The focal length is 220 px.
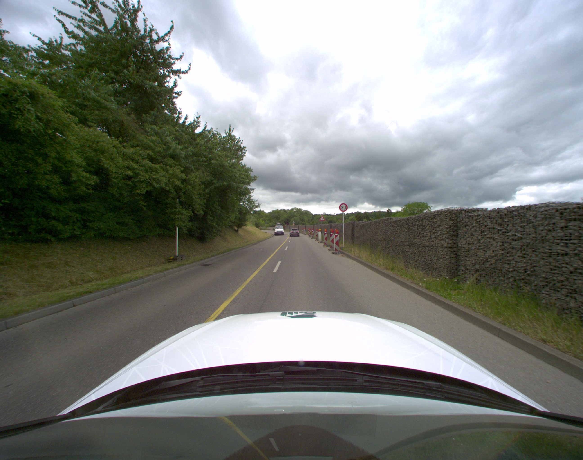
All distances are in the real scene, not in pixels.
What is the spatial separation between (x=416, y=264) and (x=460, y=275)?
1.75m

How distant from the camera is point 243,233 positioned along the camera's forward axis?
3103cm

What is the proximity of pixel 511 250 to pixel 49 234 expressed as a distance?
1143cm

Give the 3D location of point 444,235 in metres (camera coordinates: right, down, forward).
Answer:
(3.98, 0.18, 5.83)

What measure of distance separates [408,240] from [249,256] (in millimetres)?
8555

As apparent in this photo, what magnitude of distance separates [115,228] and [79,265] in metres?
2.04

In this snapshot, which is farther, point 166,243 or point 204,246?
point 204,246

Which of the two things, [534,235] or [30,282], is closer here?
[534,235]

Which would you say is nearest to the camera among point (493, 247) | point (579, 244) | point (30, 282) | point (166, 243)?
point (579, 244)

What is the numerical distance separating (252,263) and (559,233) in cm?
944

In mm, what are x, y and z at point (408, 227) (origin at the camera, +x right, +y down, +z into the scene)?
(3965, -38, 7660)

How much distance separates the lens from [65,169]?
5577 mm

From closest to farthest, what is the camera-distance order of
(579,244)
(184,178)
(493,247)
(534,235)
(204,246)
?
1. (579,244)
2. (534,235)
3. (493,247)
4. (184,178)
5. (204,246)

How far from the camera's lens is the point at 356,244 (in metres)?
12.9

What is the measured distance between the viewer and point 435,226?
20.5ft

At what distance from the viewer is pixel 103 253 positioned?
7.69 m

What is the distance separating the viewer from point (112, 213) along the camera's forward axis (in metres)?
9.20

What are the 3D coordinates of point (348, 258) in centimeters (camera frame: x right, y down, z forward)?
(275, 154, 1124)

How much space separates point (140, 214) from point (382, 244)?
1109cm

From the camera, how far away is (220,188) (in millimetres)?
14190

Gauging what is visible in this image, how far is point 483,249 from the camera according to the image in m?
4.88

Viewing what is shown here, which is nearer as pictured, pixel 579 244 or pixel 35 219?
pixel 579 244

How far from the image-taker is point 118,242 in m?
8.95
